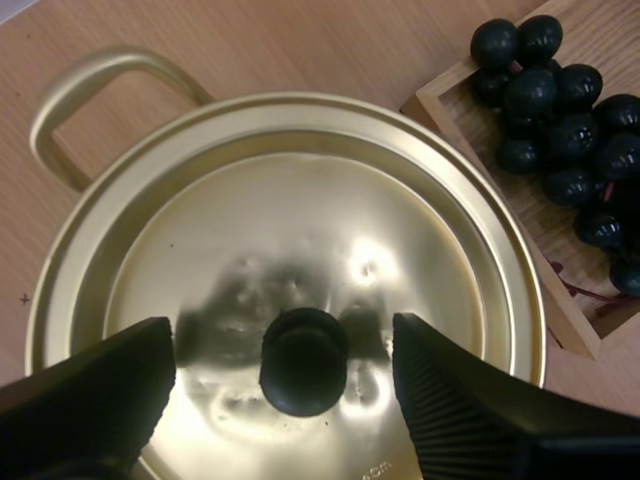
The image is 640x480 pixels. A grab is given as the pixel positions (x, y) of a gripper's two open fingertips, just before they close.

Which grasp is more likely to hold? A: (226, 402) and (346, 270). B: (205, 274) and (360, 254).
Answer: A

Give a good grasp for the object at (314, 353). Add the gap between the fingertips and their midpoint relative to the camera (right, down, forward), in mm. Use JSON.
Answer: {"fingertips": [[198, 325], [410, 336]], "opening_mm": 68, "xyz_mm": [-7, 30, 124]}

